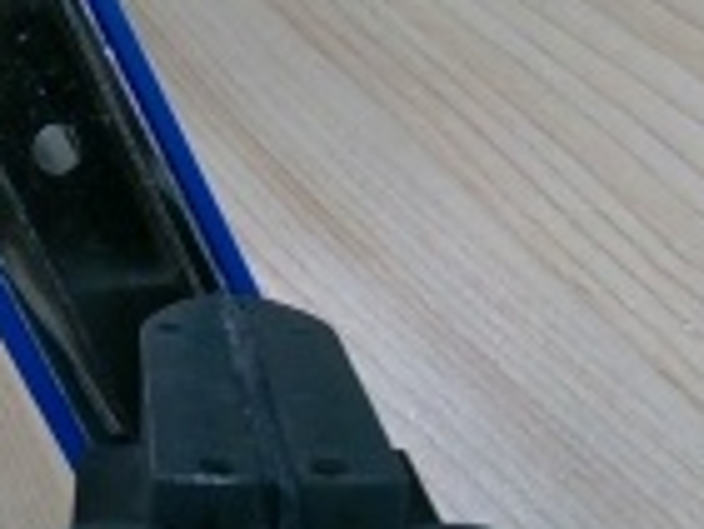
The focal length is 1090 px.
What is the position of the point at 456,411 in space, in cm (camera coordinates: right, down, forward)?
(1.6, 2.4, 18.5)

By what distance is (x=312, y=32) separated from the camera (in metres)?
0.258

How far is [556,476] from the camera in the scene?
176 mm

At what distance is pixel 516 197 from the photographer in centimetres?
21.7

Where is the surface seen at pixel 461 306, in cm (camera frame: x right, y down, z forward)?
(1.8, 0.8, 20.0)

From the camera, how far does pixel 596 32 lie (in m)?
0.249

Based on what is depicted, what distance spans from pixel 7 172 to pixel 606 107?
0.161 m

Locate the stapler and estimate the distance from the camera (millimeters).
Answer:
(17, 117), 95 millimeters

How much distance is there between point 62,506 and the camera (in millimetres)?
176

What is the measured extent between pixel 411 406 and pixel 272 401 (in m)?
0.105

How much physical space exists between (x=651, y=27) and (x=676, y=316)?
8.0 cm

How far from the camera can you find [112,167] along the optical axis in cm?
9.8

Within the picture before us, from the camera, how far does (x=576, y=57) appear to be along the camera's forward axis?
9.59 inches

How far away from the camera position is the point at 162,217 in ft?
0.329
